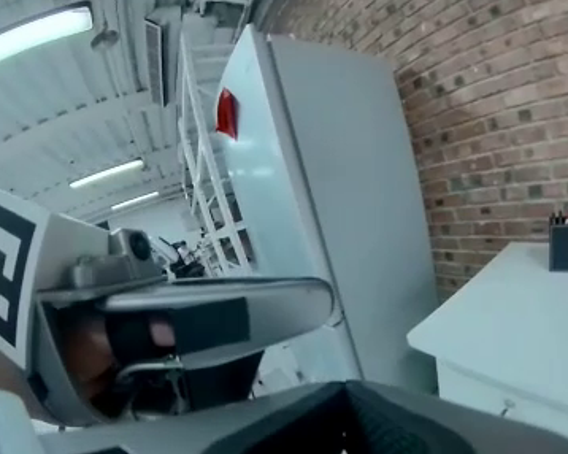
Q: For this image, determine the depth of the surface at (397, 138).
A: about 77.6 cm
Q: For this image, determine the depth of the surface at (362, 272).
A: about 67.6 cm
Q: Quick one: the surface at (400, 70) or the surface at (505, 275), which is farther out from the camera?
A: the surface at (400, 70)
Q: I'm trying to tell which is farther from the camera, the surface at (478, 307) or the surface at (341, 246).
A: the surface at (341, 246)
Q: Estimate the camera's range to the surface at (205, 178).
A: about 169.9 cm
